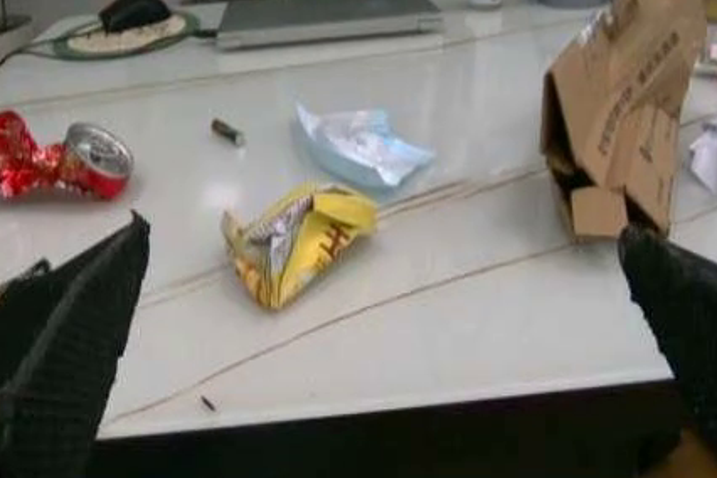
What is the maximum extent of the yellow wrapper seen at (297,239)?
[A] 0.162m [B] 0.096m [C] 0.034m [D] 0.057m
[B]
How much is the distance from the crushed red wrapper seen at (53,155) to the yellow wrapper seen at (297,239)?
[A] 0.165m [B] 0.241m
[B]
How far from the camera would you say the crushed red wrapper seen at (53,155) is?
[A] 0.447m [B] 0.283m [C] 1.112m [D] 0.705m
[A]
